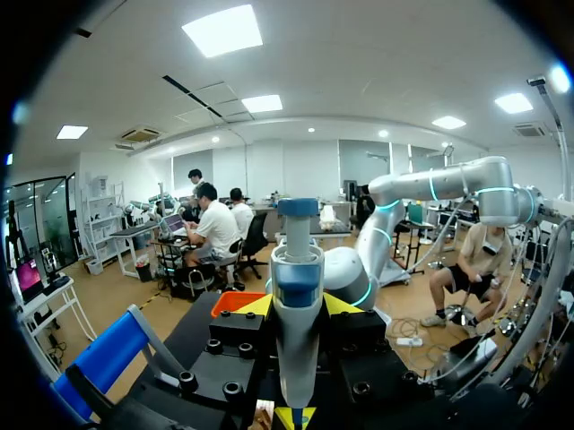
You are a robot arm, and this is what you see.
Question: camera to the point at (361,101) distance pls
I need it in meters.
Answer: 2.599 m

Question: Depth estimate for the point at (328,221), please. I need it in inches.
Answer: 78.1 in

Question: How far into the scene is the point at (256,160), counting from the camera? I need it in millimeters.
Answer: 4997 mm

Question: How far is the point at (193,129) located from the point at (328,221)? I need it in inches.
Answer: 139.3 in

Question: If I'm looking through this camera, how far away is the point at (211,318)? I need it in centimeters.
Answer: 60.1 cm

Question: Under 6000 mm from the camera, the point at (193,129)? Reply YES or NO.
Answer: YES

